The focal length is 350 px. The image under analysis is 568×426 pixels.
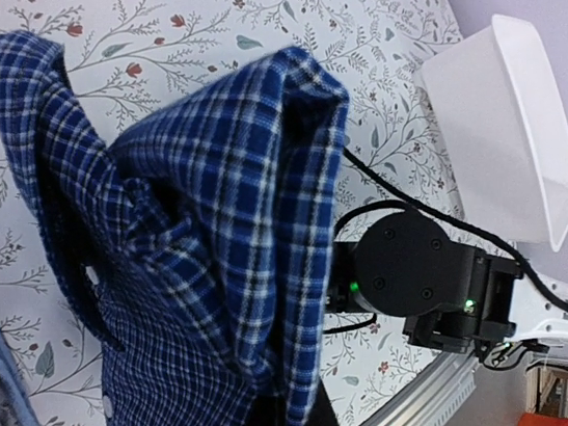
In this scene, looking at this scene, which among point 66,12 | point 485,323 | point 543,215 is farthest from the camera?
point 543,215

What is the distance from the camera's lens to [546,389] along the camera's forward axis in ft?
2.712

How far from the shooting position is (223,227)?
0.226 feet

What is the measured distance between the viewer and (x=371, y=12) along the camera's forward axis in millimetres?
470

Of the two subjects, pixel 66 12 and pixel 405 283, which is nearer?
pixel 405 283

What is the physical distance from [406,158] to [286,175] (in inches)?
17.58

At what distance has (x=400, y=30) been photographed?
1.654 feet

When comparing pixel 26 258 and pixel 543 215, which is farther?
pixel 543 215

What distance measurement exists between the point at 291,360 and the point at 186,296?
2.7 centimetres

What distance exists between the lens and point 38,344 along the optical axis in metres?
0.235

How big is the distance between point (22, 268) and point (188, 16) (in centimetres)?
29.0

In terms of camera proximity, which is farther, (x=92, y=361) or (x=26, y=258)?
(x=92, y=361)

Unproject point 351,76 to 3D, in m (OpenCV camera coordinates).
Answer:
(0.088, -0.178, 0.434)

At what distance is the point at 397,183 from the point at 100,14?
411 mm

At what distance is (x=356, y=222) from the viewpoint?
0.420 meters

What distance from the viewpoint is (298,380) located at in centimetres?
7.1

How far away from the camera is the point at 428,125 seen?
1.692ft

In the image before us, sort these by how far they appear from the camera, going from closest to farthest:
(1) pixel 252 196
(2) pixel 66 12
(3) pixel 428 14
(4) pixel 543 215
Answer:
(1) pixel 252 196 → (2) pixel 66 12 → (4) pixel 543 215 → (3) pixel 428 14

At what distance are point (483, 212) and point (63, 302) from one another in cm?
55.1

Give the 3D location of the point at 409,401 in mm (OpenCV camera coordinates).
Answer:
(187, 283, 457)

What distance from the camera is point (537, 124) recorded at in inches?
21.47

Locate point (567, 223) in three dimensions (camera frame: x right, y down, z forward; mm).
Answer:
(463, 19, 451)

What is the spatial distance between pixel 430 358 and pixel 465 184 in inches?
10.90
